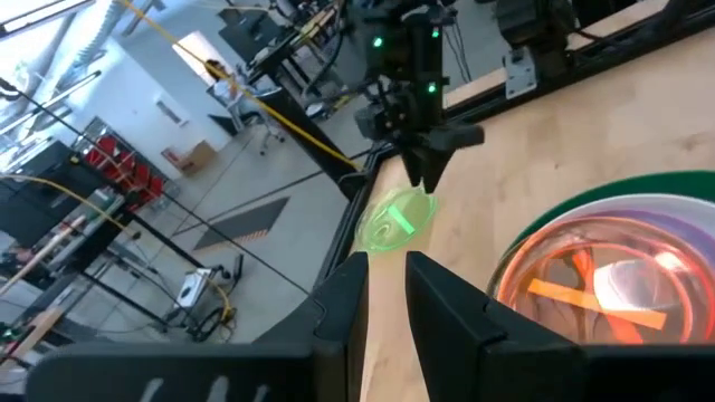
How far does the camera sit from the surface at column 79, row 169? I need it in feet. Digits only. Answer: 7.5
Please verify whether the lens is less than 0.61 ft from the surface at column 508, row 225. Answer: no
Please tell me the depth of the surface at column 275, row 202 as seen from the camera. I need it in feet. Digits only. Answer: 11.2
What's the straight distance from the surface at column 235, row 144 over to the surface at column 79, row 169? I need it in feet. Digits only. Answer: 12.0
Find the depth of the surface at column 611, row 96. I need it in feet. Digits only. Answer: 1.7
which one is more distant the surface at column 312, row 231 or the surface at column 274, row 333 Answer: surface at column 312, row 231
